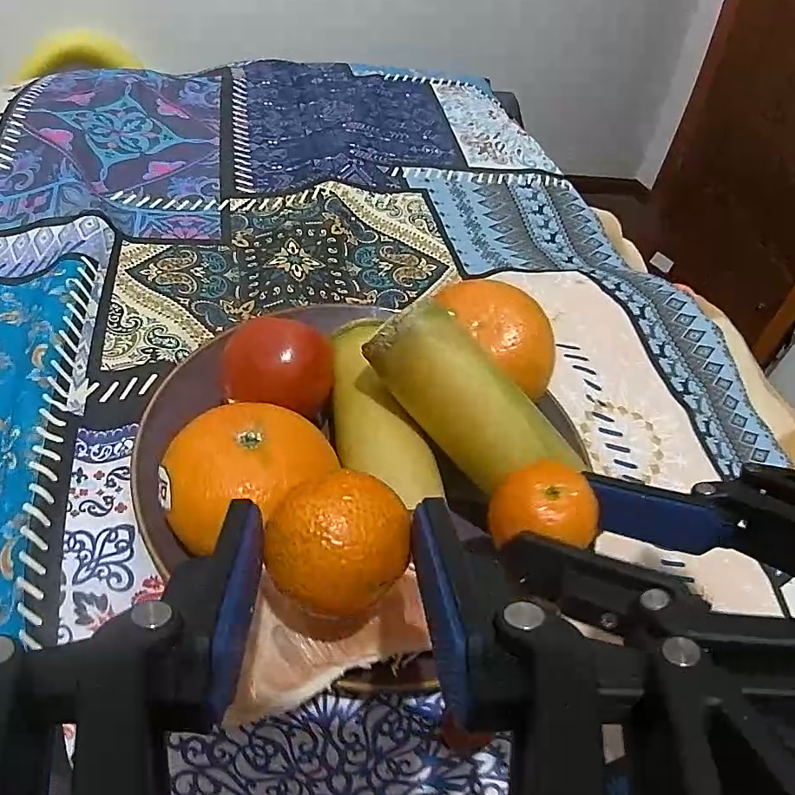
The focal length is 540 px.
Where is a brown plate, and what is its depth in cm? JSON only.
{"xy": [192, 388], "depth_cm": 23.2}
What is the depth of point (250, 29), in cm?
104.3
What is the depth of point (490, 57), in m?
1.31
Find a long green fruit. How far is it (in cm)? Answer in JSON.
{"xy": [423, 353], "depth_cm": 18.7}
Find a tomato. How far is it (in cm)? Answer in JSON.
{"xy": [279, 361], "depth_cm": 21.0}
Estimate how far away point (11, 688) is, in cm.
5.6
